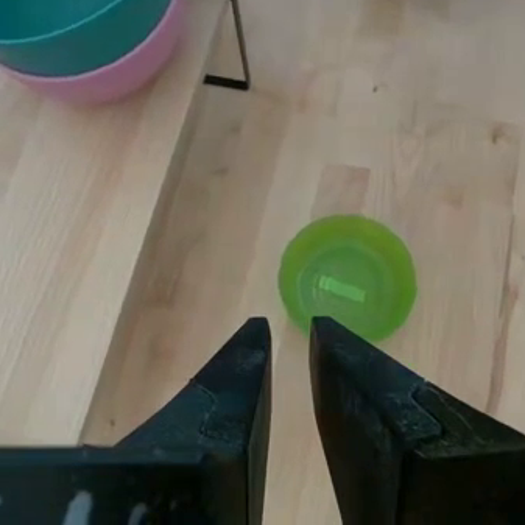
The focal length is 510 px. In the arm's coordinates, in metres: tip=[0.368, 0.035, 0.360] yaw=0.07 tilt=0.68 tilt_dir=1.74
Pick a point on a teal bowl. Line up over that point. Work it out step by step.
Teal bowl: pixel (56, 5)
Going straight down, the gripper lands at: (294, 403)
Offset right in the picture ≈ -0.170 m
Offset up in the picture ≈ 0.278 m
Picture right, in the arm's axes = (cos(yaw), sin(yaw)) = (cos(0.07), sin(0.07)) = (0.998, 0.070)
Picture up, in the arm's axes = (-sin(yaw), cos(yaw)) = (-0.070, 0.998)
Move = offset right * picture right + offset up * picture up = -0.170 * (0.998, 0.070) + 0.278 * (-0.070, 0.998) = (-0.189, 0.266) m
Goal = tip + move = (0.368, 0.035) + (-0.189, 0.266) = (0.179, 0.301) m
Length of the move = sqrt((-0.189)^2 + 0.266^2) = 0.326 m
Lined up to begin with (within 0.02 m)? 0.326 >= 0.02, so no
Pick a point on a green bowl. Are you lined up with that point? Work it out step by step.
Green bowl: pixel (348, 273)
Going straight down, the gripper lands at: (294, 403)
Offset right in the picture ≈ 0.054 m
Offset up in the picture ≈ 0.117 m
Picture right, in the arm's axes = (cos(yaw), sin(yaw)) = (cos(0.07), sin(0.07)) = (0.998, 0.070)
Picture up, in the arm's axes = (-sin(yaw), cos(yaw)) = (-0.070, 0.998)
Move = offset right * picture right + offset up * picture up = 0.054 * (0.998, 0.070) + 0.117 * (-0.070, 0.998) = (0.046, 0.121) m
Goal = tip + move = (0.368, 0.035) + (0.046, 0.121) = (0.414, 0.156) m
Length of the move = sqrt(0.046^2 + 0.121^2) = 0.129 m
Lined up (within 0.02 m)? 0.129 >= 0.02, so no
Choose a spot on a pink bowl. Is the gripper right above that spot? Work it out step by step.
Pink bowl: pixel (95, 88)
Going straight down, the gripper lands at: (294, 403)
Offset right in the picture ≈ -0.126 m
Offset up in the picture ≈ 0.192 m
Picture right, in the arm's axes = (cos(yaw), sin(yaw)) = (cos(0.07), sin(0.07)) = (0.998, 0.070)
Picture up, in the arm's axes = (-sin(yaw), cos(yaw)) = (-0.070, 0.998)
Move = offset right * picture right + offset up * picture up = -0.126 * (0.998, 0.070) + 0.192 * (-0.070, 0.998) = (-0.139, 0.183) m
Goal = tip + move = (0.368, 0.035) + (-0.139, 0.183) = (0.229, 0.218) m
Length of the move = sqrt((-0.139)^2 + 0.183^2) = 0.230 m
Lined up (within 0.02 m)? 0.230 >= 0.02, so no
